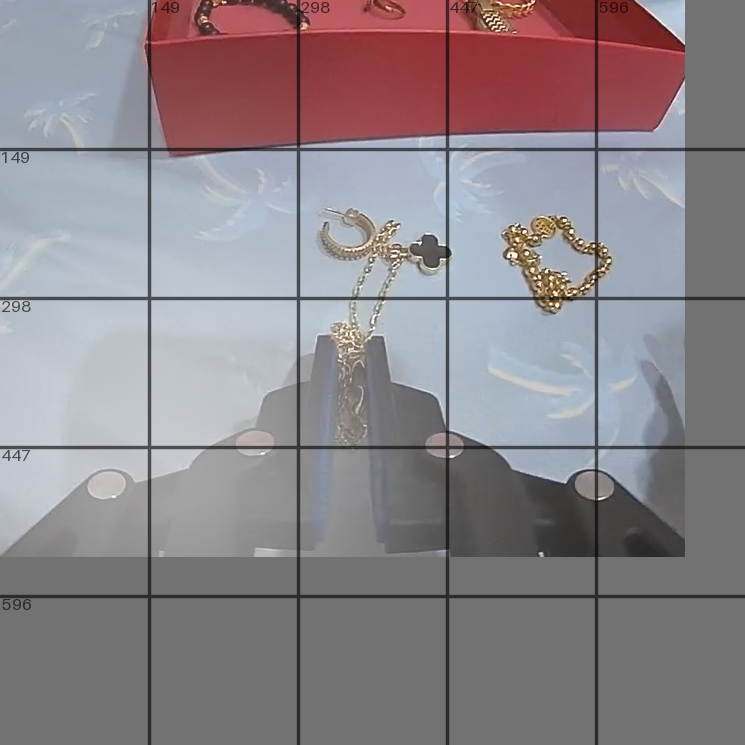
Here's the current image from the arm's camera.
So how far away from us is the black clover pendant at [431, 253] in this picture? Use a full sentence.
From where the picture was taken, the black clover pendant at [431, 253] is about 0.153 m away.
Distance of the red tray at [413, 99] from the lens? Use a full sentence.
The picture puts the red tray at [413, 99] at a depth of 0.169 m.
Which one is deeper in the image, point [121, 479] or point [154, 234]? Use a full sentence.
When point [154, 234] and point [121, 479] are compared by camera distance, the farther is point [154, 234].
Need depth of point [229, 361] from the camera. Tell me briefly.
The depth of point [229, 361] is 0.130 m.
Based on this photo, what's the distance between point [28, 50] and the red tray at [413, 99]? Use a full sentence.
The distance of point [28, 50] from the red tray at [413, 99] is about 0.221 m.
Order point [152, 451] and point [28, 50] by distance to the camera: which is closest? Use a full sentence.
Between point [152, 451] and point [28, 50], the one more in the foreground is point [152, 451].
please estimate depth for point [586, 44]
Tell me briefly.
The z-distance from the camera to point [586, 44] is 0.156 m.
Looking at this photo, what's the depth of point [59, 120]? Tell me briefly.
Point [59, 120] sits 0.180 m from the camera.
